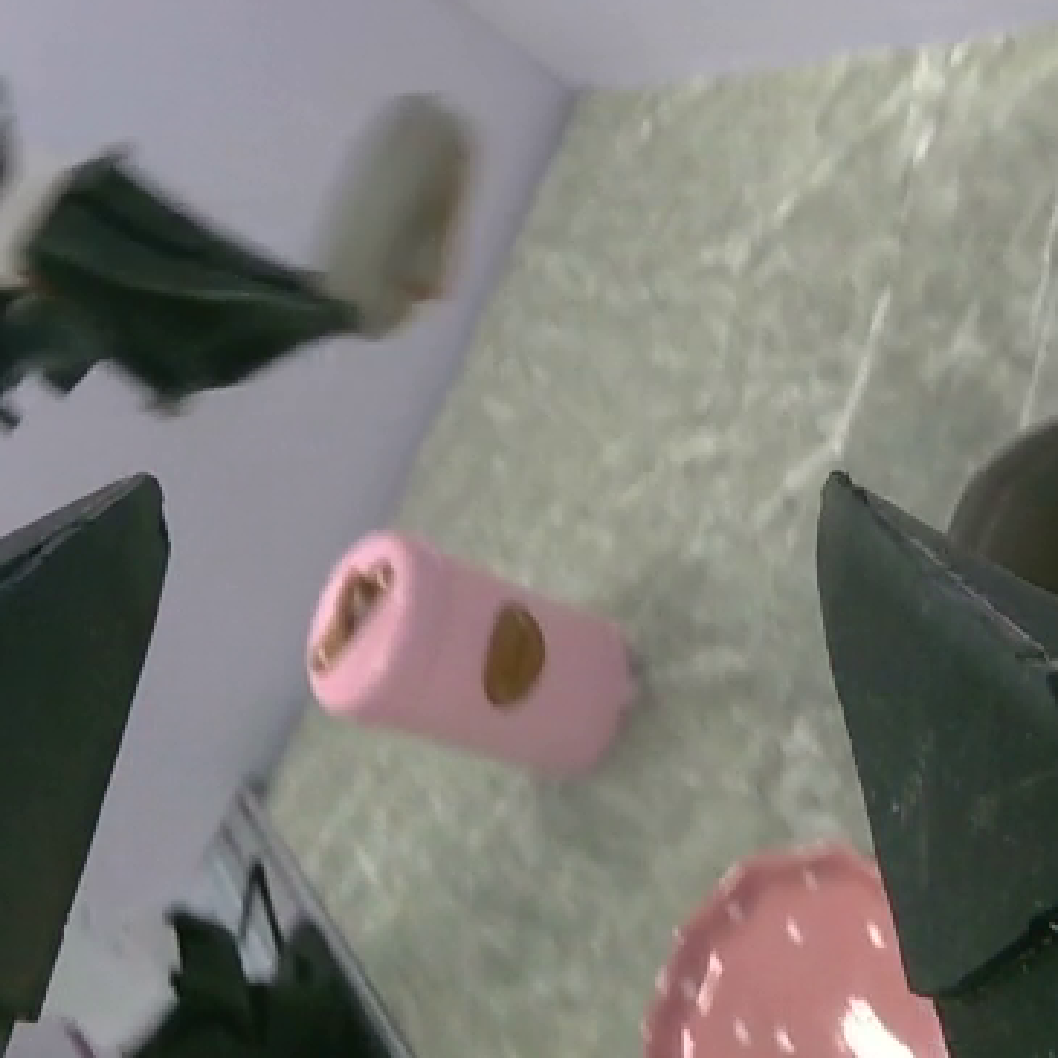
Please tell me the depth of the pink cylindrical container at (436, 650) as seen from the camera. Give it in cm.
about 61.4 cm
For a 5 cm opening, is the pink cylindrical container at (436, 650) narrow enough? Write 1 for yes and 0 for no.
0
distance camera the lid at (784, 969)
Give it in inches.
about 20.2 in
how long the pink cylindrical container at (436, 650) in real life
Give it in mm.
about 194 mm
